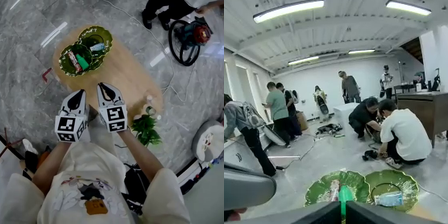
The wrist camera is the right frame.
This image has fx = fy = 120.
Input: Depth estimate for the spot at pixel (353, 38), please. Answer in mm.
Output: Its depth is about 4383 mm.
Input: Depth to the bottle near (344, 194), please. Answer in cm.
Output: Estimated at 24.2 cm.
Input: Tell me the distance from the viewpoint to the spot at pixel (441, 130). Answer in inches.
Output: Approximately 53.8 in.
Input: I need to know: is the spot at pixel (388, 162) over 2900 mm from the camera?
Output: Nope
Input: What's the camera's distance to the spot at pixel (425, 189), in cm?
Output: Somewhere near 80.8 cm.
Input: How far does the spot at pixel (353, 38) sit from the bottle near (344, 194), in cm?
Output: Best guess: 512.2 cm.
